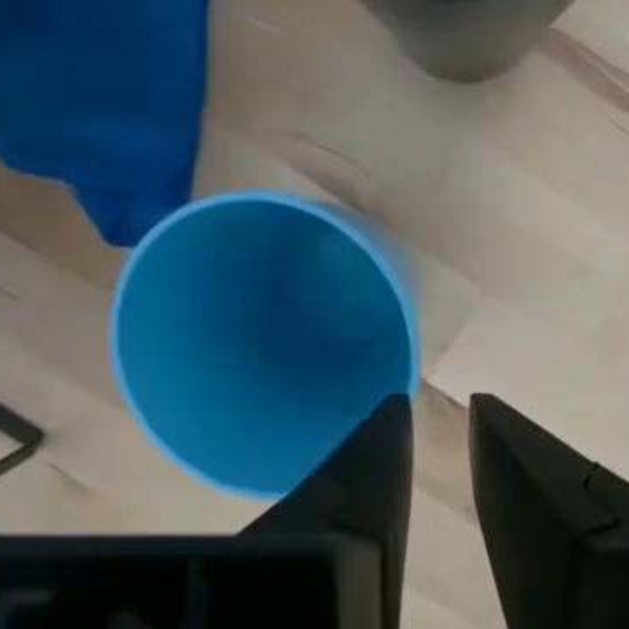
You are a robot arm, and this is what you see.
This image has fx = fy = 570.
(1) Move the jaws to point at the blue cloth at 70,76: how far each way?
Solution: 5.1 in to the left and 2.6 in up.
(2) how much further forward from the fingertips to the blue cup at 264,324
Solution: 3.9 in.
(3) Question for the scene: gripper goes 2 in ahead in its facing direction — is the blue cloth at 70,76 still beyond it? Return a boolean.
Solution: True
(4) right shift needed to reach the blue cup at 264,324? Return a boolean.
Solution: False
